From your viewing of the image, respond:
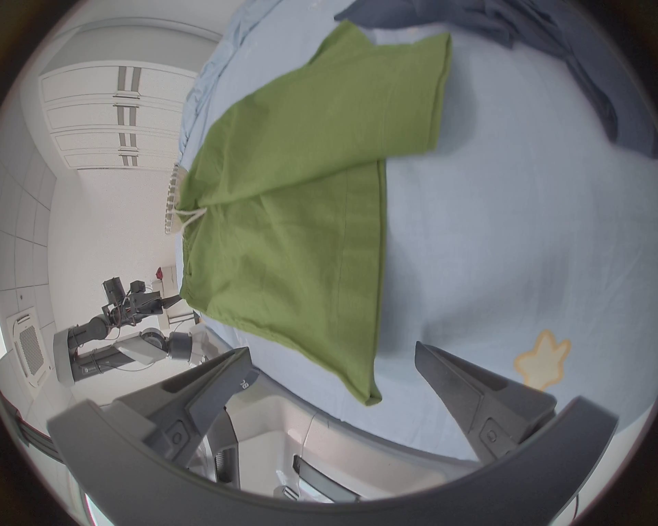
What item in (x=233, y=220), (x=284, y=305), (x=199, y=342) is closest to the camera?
(x=284, y=305)

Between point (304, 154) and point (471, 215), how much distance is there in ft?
0.386

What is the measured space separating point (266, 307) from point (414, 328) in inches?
5.57

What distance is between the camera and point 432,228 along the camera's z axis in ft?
0.277

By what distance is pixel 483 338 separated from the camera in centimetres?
6.9

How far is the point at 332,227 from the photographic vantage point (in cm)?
12.0

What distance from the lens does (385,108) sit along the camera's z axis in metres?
0.077

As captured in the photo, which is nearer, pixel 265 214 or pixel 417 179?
pixel 417 179

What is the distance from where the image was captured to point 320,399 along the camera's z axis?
0.500ft

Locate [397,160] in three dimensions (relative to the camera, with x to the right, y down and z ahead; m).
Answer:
(0.041, -0.061, 0.092)

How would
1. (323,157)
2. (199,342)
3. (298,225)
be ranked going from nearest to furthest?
1. (323,157)
2. (298,225)
3. (199,342)

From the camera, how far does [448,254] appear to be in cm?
8.0

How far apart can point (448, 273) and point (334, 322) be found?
0.245 ft

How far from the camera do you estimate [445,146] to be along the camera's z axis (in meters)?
0.074

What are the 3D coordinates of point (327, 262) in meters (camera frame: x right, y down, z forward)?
(-0.001, -0.001, 0.119)

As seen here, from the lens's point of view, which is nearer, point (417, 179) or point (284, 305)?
point (417, 179)

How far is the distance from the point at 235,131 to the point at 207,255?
0.724 ft

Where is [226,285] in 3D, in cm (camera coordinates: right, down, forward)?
(-15.2, 3.2, 24.1)

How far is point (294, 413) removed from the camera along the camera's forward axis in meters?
0.166

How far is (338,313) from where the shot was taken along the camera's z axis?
11.4 cm

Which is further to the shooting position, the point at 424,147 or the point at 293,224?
the point at 293,224

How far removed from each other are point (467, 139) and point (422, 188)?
0.038 metres

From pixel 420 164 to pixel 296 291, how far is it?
12.8cm
